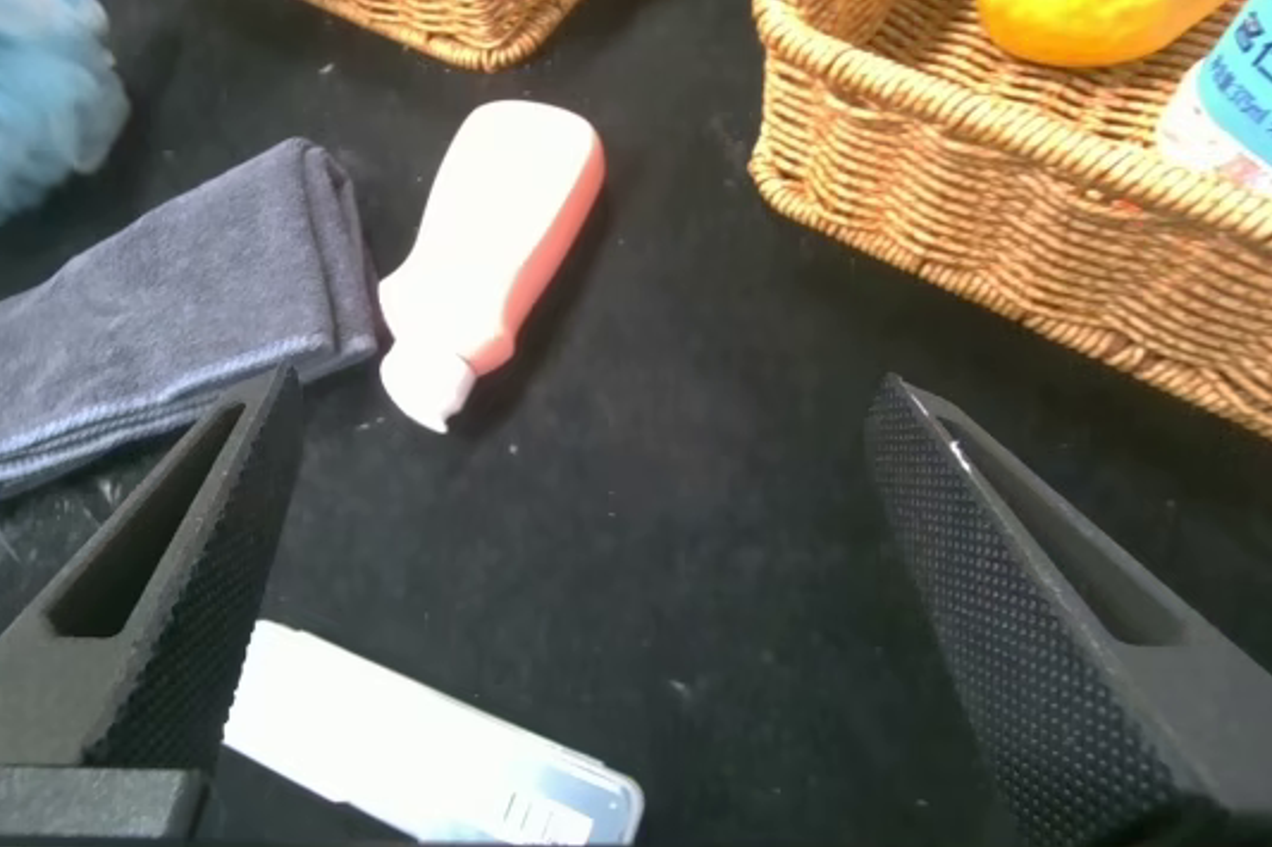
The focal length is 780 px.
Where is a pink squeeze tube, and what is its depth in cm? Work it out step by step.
Location: (523, 165)
Opposite edges: (403, 409), (554, 108)
Span in pixels = √((554 − 403)² + (409 − 108)²) = 337 px
True span ≈ 11.4 cm
Distance from the camera = focal length × true span ÷ span in pixels = 780 × 11.4 ÷ 337 = 26.4 cm
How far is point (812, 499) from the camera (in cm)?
21.9
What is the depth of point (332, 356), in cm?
25.4
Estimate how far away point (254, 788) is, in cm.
22.7
